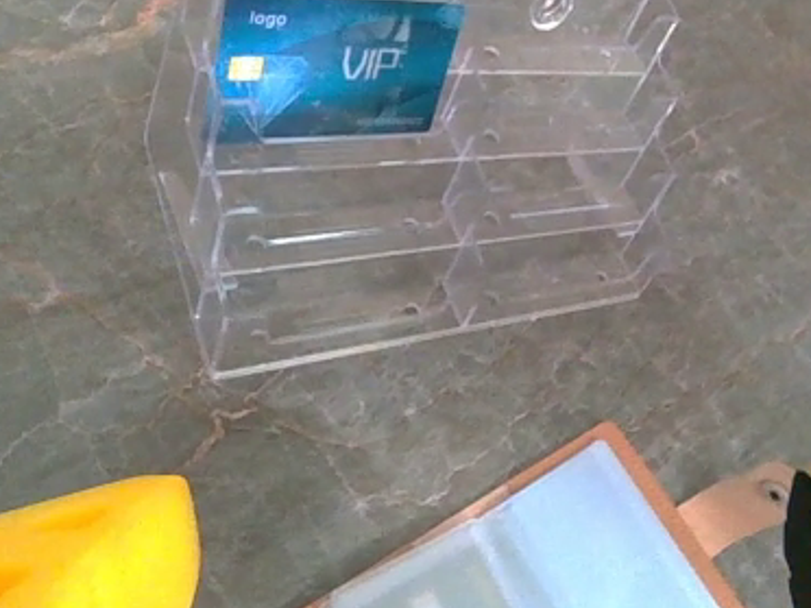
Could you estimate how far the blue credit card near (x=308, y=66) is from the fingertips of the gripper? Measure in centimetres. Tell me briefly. 20.8 cm, roughly.
